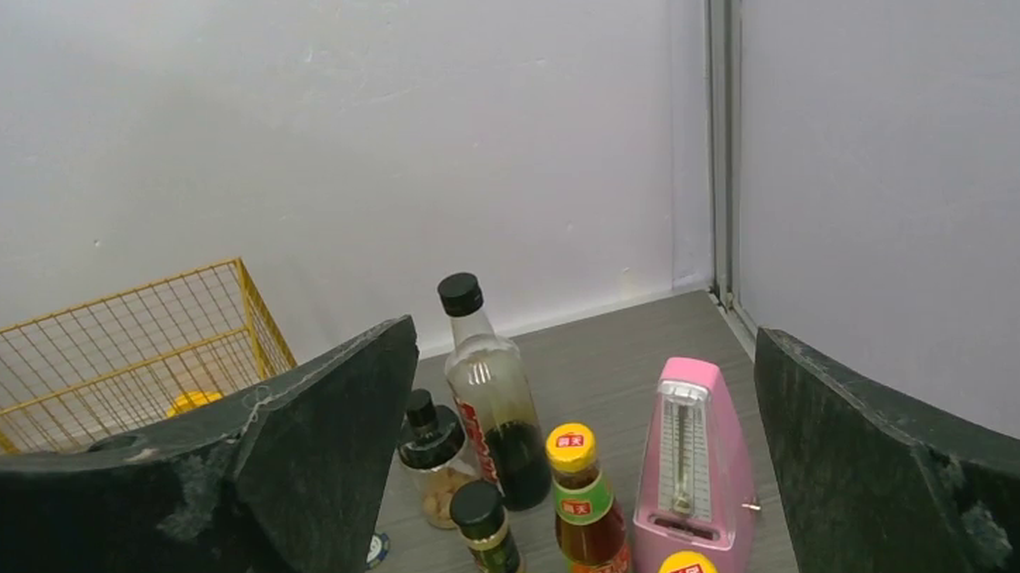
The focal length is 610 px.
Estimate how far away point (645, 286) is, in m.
0.849
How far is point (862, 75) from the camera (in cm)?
46.9
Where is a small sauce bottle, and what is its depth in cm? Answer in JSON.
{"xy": [588, 521], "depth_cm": 41.7}
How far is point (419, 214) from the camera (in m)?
0.720
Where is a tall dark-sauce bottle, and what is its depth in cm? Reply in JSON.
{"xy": [486, 408], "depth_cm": 50.1}
